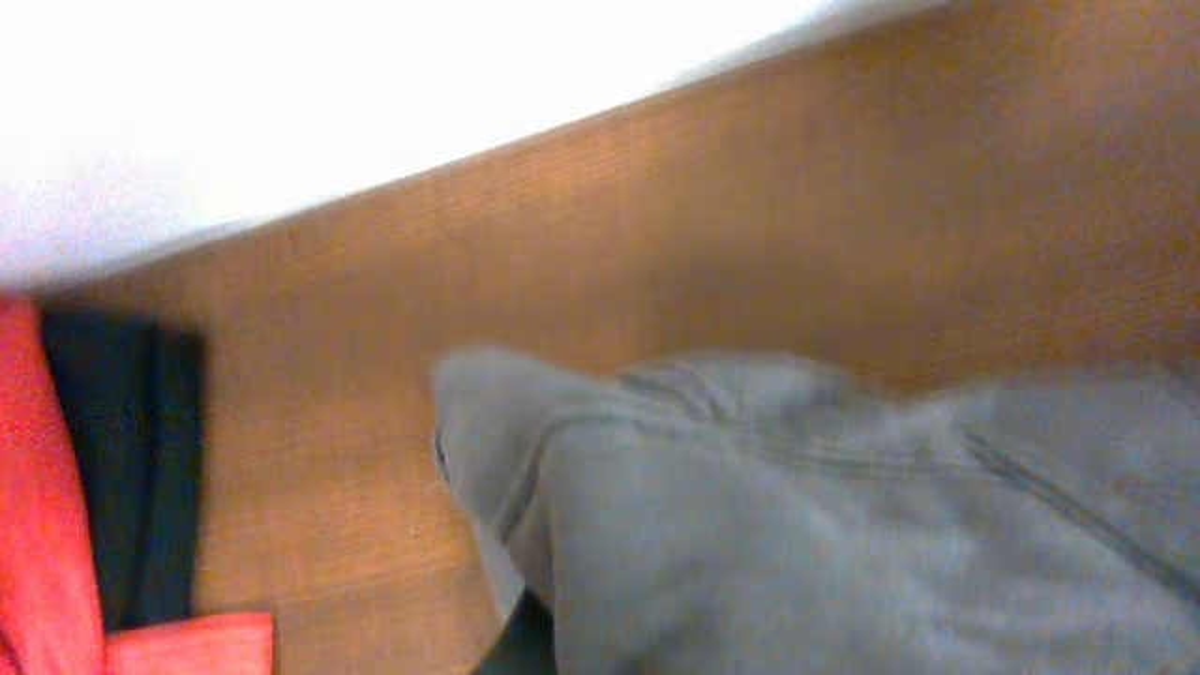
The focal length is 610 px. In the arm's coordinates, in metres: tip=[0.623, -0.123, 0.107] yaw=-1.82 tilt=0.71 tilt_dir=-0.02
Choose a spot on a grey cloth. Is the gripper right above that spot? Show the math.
Grey cloth: pixel (981, 525)
Where the gripper would land: (660, 518)
Offset right in the picture ≈ 0.099 m
Offset up in the picture ≈ -0.001 m
Picture right, in the arm's axes = (cos(yaw), sin(yaw)) = (cos(-1.82), sin(-1.82)) = (-0.247, -0.969)
Picture up, in the arm's axes = (-sin(yaw), cos(yaw)) = (0.969, -0.247)
Move = offset right × picture right + offset up × picture up = 0.099 × (-0.247, -0.969) + (-0.001) × (0.969, -0.247) = (-0.025, -0.096) m
Target = tip + move = (0.623, -0.123) + (-0.025, -0.096) = (0.598, -0.219) m
Length of the move = √((-0.025)² + (-0.096)²) = 0.099 m
Lined up (within 0.02 m)? 0.099 ≥ 0.02, so no
